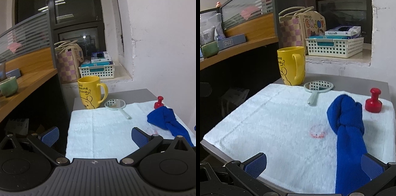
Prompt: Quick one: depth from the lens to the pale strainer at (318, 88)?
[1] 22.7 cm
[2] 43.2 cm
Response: [2]

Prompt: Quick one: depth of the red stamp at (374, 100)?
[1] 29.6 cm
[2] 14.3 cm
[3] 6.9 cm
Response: [1]

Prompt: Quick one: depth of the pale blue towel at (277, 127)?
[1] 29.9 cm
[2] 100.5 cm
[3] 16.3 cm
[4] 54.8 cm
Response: [1]

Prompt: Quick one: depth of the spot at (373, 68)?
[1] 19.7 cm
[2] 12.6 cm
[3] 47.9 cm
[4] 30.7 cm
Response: [3]

